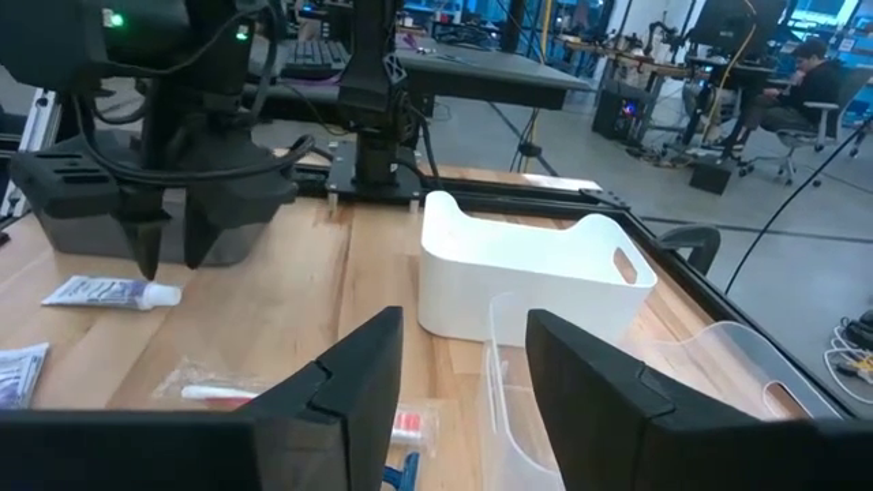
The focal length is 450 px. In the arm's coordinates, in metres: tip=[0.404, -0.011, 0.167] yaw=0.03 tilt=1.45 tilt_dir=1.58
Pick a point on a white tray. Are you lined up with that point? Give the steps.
White tray: at (531, 273)
Going straight down, the gripper lands: below the picture
Gap right in the picture ~ 0.078 m
Gap up in the picture ~ 0.204 m
Picture right, in the arm's axes = (cos(yaw), sin(yaw)) = (cos(0.03), sin(0.03)) = (1.000, 0.030)
Picture up, in the arm's axes = (-sin(yaw), cos(yaw)) = (-0.030, 1.000)
Move = gap right * picture right + gap up * picture up = 0.078 * (1.000, 0.030) + 0.204 * (-0.030, 1.000) = (0.072, 0.206) m
Target = tip + move = (0.404, -0.011) + (0.072, 0.206) = (0.476, 0.195) m
Distance to move = sqrt(0.072**2 + 0.206**2) = 0.218 m
Lined up (within 0.02 m)? 0.218 >= 0.02, so no
